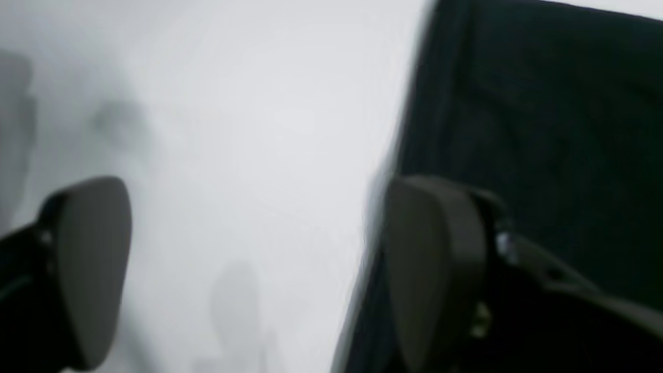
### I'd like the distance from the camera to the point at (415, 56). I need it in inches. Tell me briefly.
Depth: 10.8 in.

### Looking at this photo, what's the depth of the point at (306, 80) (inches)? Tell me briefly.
Its depth is about 10.8 in.

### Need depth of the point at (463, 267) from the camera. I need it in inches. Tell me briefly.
The camera is 3.0 in from the point at (463, 267).

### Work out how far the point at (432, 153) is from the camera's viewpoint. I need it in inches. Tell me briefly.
It's 10.2 in away.

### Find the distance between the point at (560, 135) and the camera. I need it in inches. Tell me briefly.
Approximately 10.2 in.

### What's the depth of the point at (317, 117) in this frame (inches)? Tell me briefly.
The point at (317, 117) sits about 10.6 in away.

